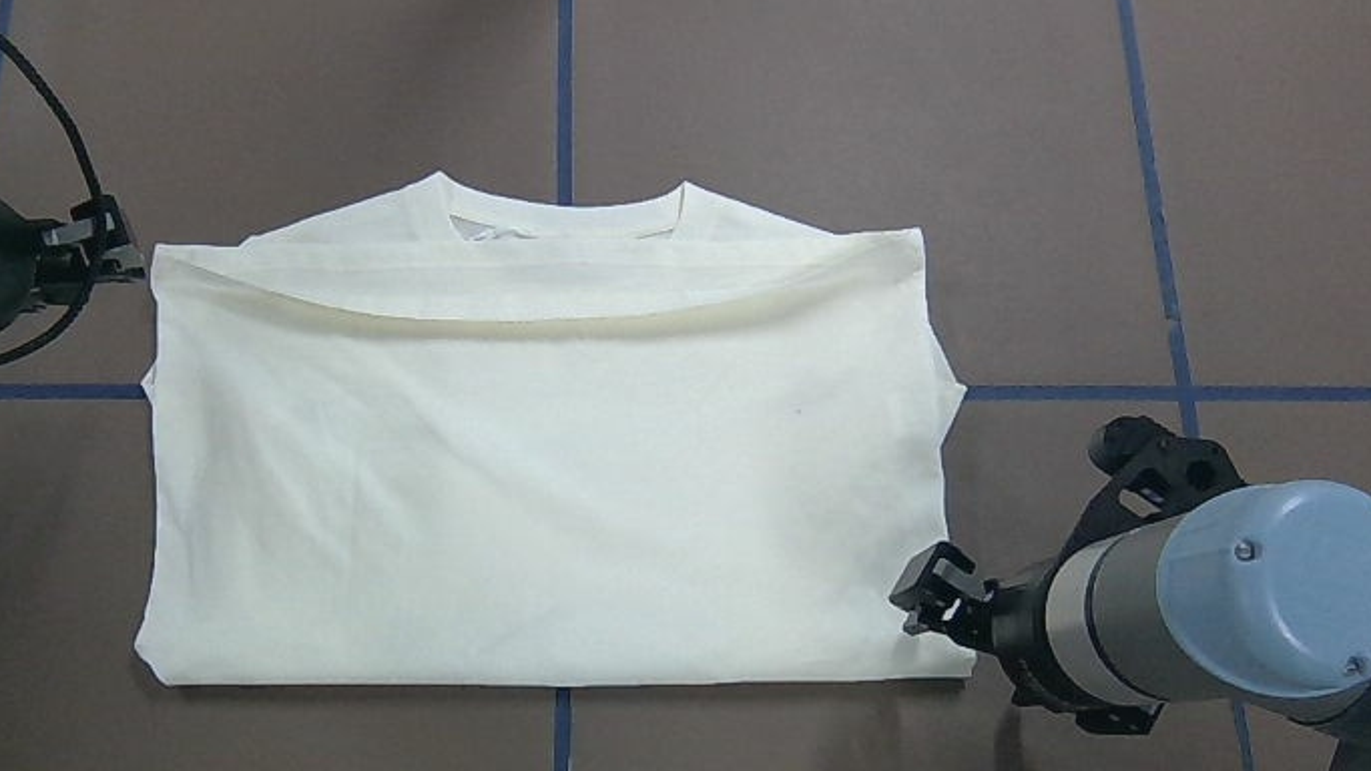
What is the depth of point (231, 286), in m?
0.906
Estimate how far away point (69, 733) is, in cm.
81.9
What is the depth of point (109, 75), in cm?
97.9
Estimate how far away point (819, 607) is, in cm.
82.1
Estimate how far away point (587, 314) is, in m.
0.903
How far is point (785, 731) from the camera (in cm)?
82.1
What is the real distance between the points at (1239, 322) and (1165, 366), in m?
0.070
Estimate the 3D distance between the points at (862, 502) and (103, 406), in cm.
48.1
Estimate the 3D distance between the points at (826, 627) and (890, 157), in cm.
35.9
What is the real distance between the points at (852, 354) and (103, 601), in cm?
49.0
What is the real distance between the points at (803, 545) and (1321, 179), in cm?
47.2
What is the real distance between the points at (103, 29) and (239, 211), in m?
0.187
